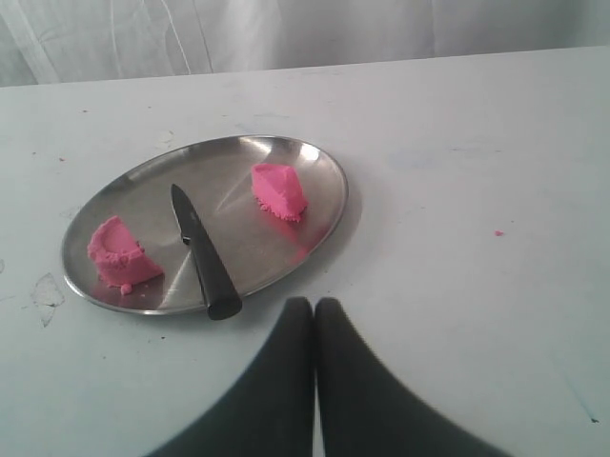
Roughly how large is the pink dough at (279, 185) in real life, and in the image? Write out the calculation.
True span ≈ 5.0 cm
Endpoints: (279, 165), (279, 217)
Span in the image = 217 - 165 = 52 px
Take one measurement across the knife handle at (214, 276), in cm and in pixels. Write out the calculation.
True span ≈ 2.0 cm
Endpoints: (199, 281), (227, 273)
Span in the image = √((227 - 199)² + (281 - 273)²) = 29 px
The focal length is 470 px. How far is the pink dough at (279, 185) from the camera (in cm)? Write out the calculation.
Depth = focal length × true span / span in the image = 470 × 5.0 / 52 = 45.2 cm
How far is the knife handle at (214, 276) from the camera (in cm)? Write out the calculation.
Depth = focal length × true span / span in the image = 470 × 2.0 / 29 = 32.4 cm
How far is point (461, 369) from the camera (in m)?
0.278
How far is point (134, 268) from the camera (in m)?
0.378
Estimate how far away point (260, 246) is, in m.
0.402
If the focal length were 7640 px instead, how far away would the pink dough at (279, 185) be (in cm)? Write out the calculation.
Depth = focal length × true span / span in the image = 7640 × 5.0 / 52 = 734.6 cm
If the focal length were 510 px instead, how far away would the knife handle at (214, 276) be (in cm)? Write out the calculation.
Depth = focal length × true span / span in the image = 510 × 2.0 / 29 = 35.2 cm
